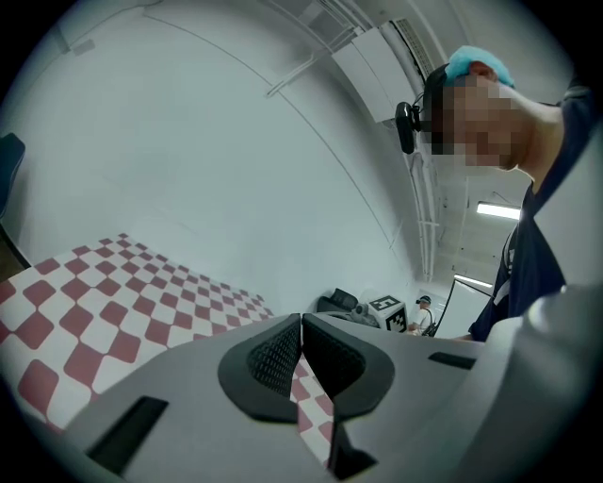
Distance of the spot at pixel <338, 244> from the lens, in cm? approx. 137.9cm
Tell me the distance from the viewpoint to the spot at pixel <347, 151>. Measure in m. approx. 1.228m
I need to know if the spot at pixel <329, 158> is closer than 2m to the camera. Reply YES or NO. YES
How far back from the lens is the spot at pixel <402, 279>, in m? approx. 2.890m
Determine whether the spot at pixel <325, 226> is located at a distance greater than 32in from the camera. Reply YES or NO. YES
